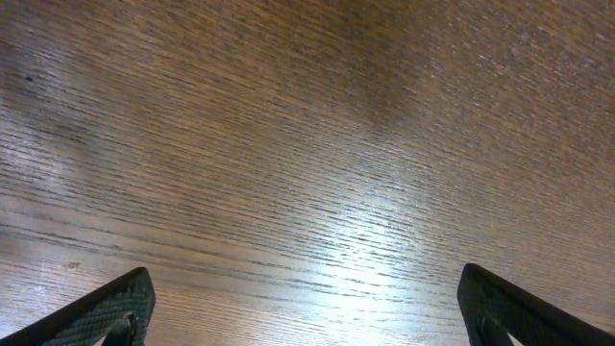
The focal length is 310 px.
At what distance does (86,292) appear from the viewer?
0.138 m

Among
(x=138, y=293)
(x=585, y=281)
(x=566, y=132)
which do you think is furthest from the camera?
(x=585, y=281)

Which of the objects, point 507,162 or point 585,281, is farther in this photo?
point 585,281

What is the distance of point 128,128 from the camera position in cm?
10.4

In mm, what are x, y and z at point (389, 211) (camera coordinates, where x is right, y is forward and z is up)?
(33, 129, -16)

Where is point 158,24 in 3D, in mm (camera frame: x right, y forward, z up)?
(-44, 90, 43)

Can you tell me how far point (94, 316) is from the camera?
69mm

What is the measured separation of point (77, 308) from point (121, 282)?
0.50 inches

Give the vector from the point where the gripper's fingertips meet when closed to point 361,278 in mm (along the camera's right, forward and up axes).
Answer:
(26, 52, -16)

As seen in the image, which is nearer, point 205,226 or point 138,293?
point 138,293

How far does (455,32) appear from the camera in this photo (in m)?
0.097

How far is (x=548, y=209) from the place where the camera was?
135 mm

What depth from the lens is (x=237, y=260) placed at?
0.136 metres

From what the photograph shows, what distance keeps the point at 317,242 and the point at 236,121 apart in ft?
0.202

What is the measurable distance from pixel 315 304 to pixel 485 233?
0.086m

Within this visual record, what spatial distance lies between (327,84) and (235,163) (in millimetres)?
43

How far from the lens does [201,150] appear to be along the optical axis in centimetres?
11.0

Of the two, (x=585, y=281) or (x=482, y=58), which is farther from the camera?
(x=585, y=281)

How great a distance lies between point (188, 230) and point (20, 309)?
0.091 meters

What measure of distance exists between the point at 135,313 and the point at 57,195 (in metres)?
0.062

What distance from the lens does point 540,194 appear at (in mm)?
131

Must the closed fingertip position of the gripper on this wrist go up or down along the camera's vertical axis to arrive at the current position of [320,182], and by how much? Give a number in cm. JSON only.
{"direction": "up", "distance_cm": 3.0}

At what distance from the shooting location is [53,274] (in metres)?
0.131

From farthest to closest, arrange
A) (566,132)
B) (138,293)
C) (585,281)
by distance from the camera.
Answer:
(585,281) → (566,132) → (138,293)

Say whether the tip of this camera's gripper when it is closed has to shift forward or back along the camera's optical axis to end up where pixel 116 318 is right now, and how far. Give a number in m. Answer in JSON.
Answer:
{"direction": "back", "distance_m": 0.019}

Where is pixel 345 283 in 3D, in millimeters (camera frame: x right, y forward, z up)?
(17, 147, -52)

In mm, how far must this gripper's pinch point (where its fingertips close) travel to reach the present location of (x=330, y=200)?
38
